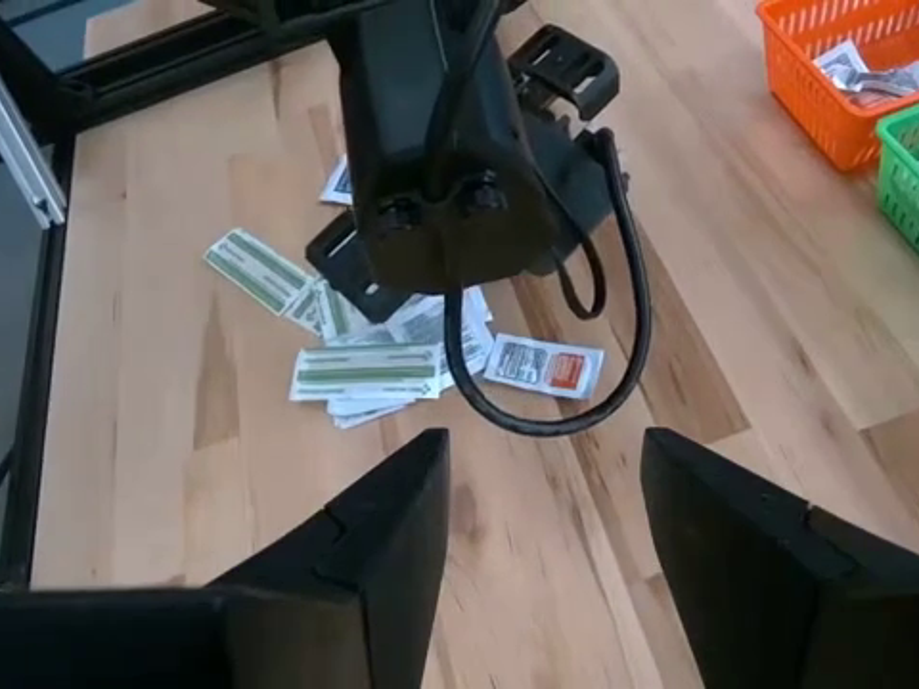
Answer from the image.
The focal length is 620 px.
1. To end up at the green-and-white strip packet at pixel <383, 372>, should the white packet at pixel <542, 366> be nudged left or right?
left
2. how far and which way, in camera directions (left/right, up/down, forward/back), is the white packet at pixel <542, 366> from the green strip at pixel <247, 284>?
right: 19.5 centimetres / down: 5.4 centimetres / back: 7.3 centimetres
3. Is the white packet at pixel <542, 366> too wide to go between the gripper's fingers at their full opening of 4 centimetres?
no
